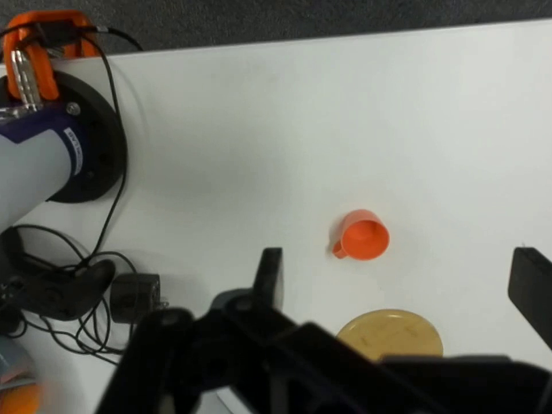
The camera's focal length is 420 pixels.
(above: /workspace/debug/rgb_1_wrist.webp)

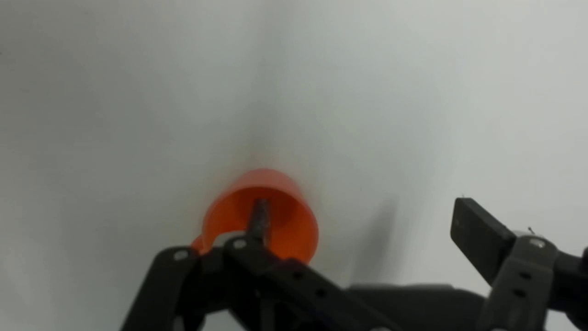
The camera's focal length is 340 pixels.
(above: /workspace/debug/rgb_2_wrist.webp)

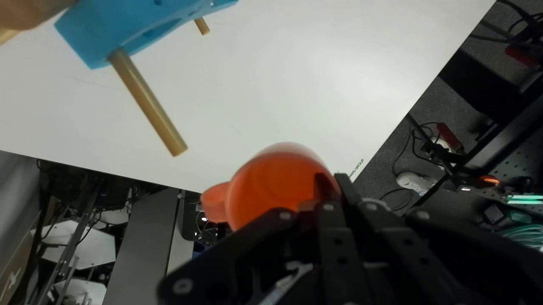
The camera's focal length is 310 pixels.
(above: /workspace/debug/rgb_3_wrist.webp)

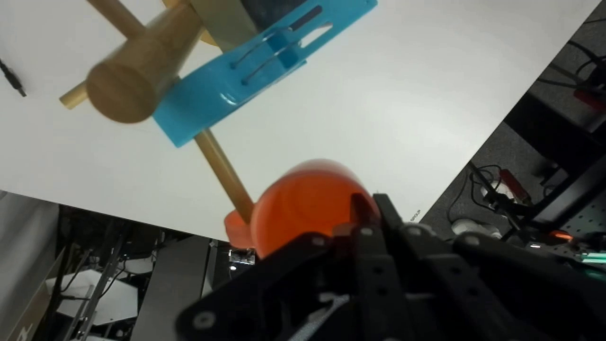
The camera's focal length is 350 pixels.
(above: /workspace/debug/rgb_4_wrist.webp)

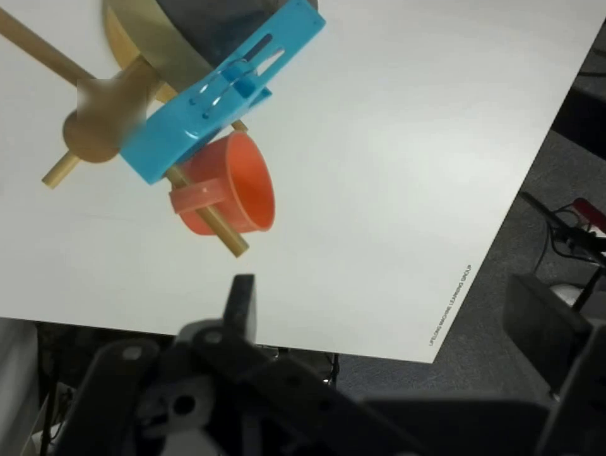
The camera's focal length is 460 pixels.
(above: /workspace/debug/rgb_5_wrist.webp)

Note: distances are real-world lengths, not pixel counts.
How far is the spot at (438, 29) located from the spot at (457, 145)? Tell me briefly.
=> Just about 5.4 inches.
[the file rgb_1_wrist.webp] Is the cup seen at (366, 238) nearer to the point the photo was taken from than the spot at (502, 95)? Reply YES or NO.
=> NO
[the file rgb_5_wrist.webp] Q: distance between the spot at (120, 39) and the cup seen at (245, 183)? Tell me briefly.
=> That's roughly 11.6 inches.
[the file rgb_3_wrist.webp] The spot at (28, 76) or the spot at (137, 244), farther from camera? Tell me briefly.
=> The spot at (137, 244) sits farther back.
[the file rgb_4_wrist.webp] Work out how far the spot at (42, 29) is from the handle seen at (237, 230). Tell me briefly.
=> About 16.2 inches, straight-line.
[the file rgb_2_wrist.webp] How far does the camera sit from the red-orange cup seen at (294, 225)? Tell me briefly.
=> About 7.7 inches.
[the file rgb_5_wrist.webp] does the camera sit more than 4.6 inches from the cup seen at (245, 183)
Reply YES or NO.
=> YES
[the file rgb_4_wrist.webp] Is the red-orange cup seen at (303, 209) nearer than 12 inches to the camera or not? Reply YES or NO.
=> YES
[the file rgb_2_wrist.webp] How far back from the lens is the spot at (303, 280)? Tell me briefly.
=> Maybe 3.6 inches.
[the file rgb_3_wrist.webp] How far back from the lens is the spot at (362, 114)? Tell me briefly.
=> Approximately 21.7 inches.
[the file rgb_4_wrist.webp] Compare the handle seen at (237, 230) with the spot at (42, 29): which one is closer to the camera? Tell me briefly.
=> The handle seen at (237, 230) is closer to the camera.
